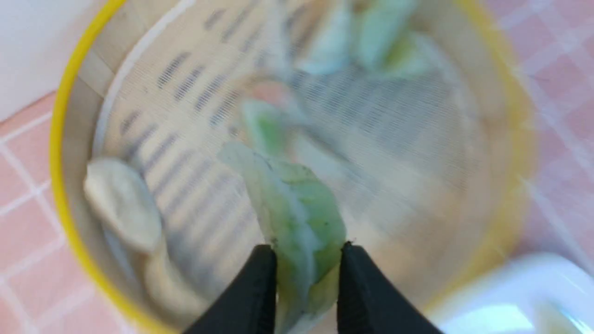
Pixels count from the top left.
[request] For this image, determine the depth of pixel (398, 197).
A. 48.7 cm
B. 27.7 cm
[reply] B. 27.7 cm
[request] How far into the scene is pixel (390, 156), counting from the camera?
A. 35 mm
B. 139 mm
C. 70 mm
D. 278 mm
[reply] D. 278 mm
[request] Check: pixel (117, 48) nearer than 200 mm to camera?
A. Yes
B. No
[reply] B. No
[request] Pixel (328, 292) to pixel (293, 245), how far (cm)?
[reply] 1.5 cm
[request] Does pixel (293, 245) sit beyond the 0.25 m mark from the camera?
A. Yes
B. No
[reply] B. No
